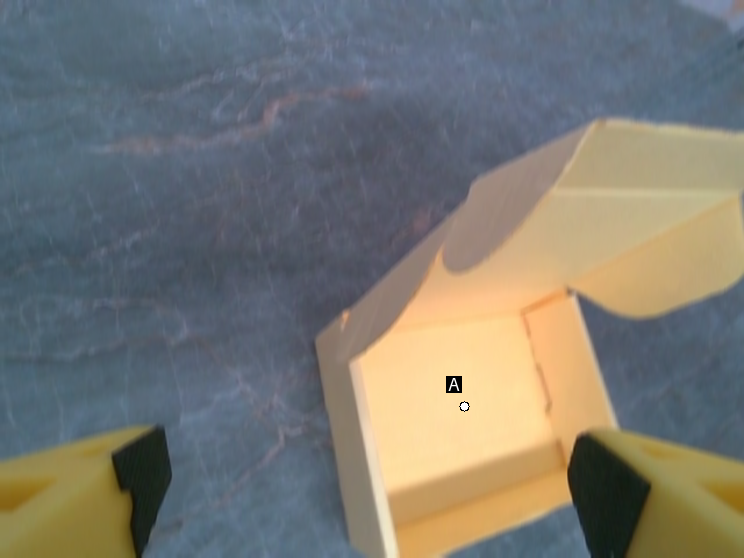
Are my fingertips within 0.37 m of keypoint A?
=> yes
